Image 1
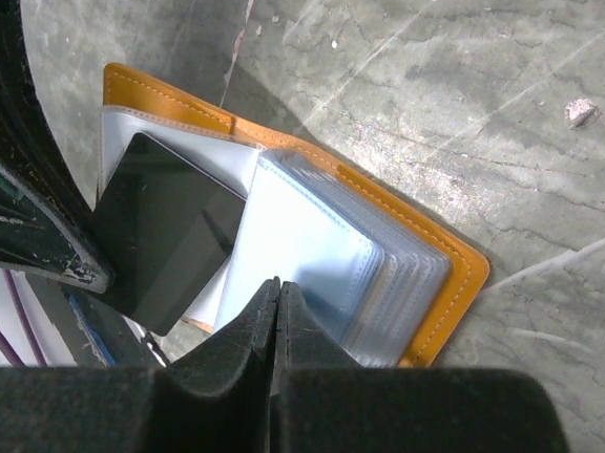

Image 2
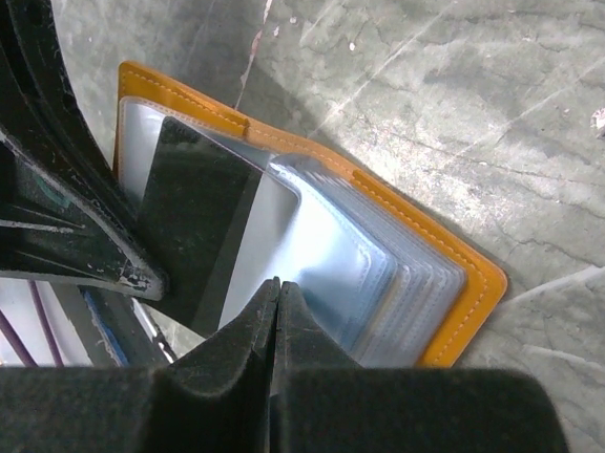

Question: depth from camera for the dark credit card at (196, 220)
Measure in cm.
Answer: 16.5 centimeters

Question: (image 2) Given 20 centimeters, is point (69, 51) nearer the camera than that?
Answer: No

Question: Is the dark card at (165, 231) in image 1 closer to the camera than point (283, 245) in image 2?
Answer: No

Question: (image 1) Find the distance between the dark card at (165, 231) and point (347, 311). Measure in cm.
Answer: 8.5 centimeters

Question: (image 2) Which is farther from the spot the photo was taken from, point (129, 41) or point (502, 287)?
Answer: Point (129, 41)

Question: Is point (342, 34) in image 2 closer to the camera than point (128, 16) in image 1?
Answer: Yes

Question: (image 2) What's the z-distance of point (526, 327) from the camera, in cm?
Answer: 11.9 centimeters

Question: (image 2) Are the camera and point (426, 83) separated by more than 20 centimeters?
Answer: No

